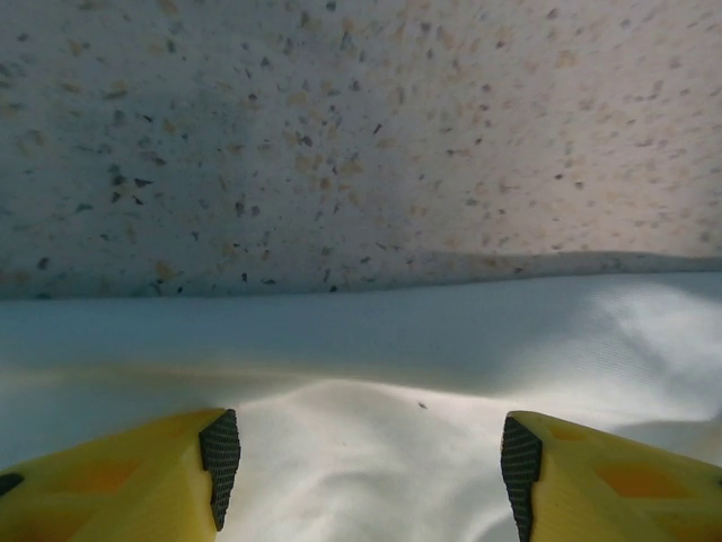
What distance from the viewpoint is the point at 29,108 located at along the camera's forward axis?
0.239 ft

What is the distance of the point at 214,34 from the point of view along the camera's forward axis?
3.18 inches

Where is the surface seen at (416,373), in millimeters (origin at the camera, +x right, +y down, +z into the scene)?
(13, 23, 100)

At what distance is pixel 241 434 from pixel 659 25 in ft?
0.504

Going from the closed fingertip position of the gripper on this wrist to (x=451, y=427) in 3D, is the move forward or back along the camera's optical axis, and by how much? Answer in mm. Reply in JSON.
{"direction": "forward", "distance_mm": 25}

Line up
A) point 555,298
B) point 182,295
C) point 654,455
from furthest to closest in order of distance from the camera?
point 555,298 → point 182,295 → point 654,455

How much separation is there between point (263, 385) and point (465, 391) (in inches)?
1.98

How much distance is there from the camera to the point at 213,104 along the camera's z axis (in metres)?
0.084

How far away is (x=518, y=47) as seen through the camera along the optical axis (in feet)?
0.347

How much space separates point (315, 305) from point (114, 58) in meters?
0.059

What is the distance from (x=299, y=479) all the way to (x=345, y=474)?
12mm

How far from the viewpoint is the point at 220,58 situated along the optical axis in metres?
0.082

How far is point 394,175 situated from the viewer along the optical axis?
3.99 inches

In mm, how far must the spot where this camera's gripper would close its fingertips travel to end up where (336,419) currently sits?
10

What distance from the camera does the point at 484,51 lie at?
4.04 inches

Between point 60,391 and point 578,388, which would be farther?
point 578,388

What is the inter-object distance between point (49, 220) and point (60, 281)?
11 millimetres

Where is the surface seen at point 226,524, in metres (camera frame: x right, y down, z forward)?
(-0.031, 0.058, 0.100)

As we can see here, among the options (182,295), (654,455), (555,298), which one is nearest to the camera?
(654,455)

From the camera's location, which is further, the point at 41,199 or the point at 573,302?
the point at 573,302

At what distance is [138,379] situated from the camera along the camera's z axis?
0.269ft

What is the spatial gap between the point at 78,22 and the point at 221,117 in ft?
0.087

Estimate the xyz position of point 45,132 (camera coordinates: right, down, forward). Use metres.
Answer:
(-0.054, -0.024, 0.075)

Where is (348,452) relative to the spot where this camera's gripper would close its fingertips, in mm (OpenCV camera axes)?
(-4, 9, 12)

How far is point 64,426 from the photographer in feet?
0.260

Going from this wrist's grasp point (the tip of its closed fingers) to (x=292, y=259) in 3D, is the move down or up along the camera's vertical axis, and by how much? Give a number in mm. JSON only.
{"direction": "up", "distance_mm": 37}

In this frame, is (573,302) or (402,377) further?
(573,302)
